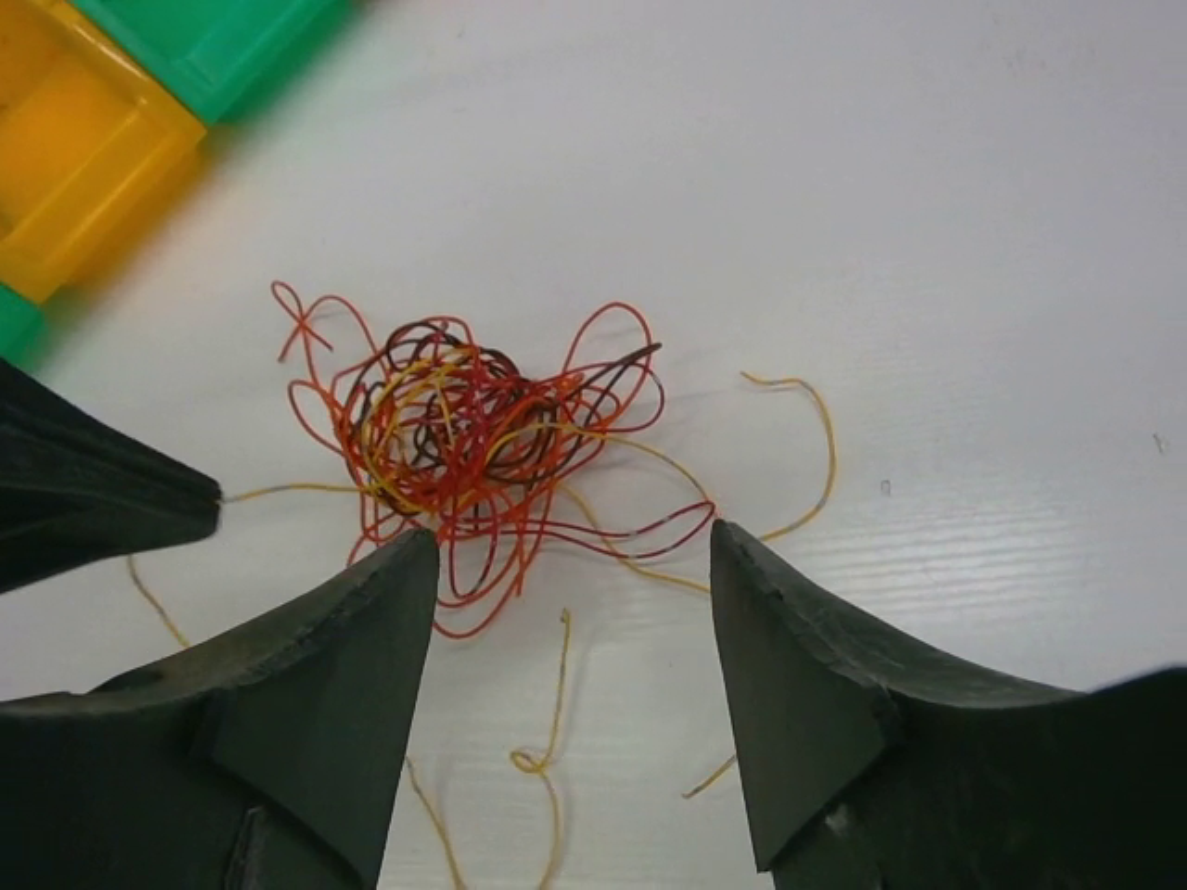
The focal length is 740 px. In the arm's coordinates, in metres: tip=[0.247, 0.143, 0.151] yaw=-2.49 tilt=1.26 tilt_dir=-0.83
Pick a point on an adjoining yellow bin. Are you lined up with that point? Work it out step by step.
Adjoining yellow bin: pixel (93, 158)
Spot straight below the gripper: (674, 630)
Gap right in the image ≈ -0.260 m
Gap up in the image ≈ 0.223 m
Image right, in the arm's axes = (cos(yaw), sin(yaw)) = (cos(-2.49), sin(-2.49)) = (-0.795, -0.606)
Image up, in the arm's axes = (-sin(yaw), cos(yaw)) = (0.606, -0.795)
Move = gap right × image right + gap up × image up = -0.260 × (-0.795, -0.606) + 0.223 × (0.606, -0.795) = (0.342, -0.020) m
Target = tip + move = (0.247, 0.143) + (0.342, -0.020) = (0.589, 0.123) m
Length of the move = √(0.342² + (-0.020)²) = 0.343 m
Lined up (within 0.02 m)? 0.343 ≥ 0.02, so no
